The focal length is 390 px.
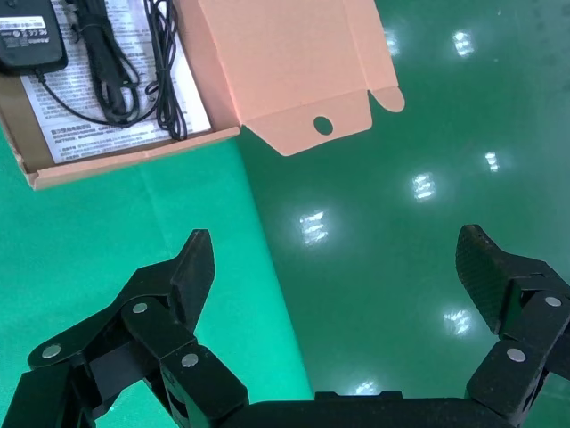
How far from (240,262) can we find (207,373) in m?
0.333

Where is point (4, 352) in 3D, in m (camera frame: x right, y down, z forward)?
(-0.211, 0.105, 0.304)

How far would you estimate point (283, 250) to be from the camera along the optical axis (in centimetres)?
41.2

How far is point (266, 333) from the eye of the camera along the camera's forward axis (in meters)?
0.417

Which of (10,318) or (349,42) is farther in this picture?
(349,42)

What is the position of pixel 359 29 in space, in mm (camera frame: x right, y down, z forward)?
(85, -209, 438)

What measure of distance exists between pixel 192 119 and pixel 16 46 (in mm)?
142

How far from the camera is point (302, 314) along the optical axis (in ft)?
1.367

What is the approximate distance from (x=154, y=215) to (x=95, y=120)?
95mm

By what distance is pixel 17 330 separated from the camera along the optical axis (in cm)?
31.0

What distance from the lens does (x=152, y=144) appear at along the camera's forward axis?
1.200 feet

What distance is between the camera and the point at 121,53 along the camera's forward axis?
35.1 cm

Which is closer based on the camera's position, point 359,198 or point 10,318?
point 10,318

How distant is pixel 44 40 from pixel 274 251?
0.267 m

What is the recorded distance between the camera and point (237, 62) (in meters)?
0.359

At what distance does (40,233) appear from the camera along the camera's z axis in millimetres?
325

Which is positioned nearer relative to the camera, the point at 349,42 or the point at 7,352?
the point at 7,352

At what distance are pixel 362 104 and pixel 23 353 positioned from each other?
1.279 ft

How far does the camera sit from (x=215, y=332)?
1.281 feet

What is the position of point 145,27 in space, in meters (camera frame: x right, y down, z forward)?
(-0.129, -0.174, 0.370)

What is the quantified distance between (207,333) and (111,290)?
0.326 ft
